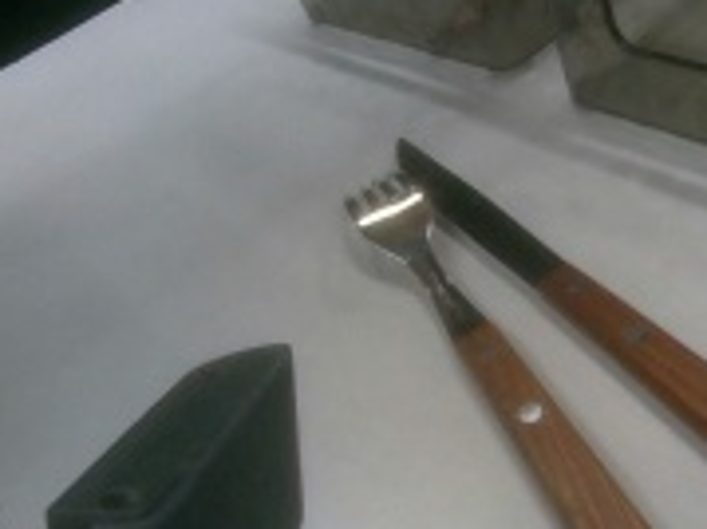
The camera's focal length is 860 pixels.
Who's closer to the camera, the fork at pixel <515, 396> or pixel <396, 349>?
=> The fork at pixel <515, 396> is closest.
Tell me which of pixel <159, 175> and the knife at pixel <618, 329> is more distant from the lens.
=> Pixel <159, 175> sits farther back.
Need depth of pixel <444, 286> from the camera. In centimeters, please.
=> About 25.7 centimeters.
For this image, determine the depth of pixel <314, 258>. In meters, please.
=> The depth is 0.305 meters.
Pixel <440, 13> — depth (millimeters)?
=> Roughly 352 millimeters from the viewpoint.
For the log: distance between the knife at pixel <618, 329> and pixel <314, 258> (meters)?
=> Around 0.121 meters.
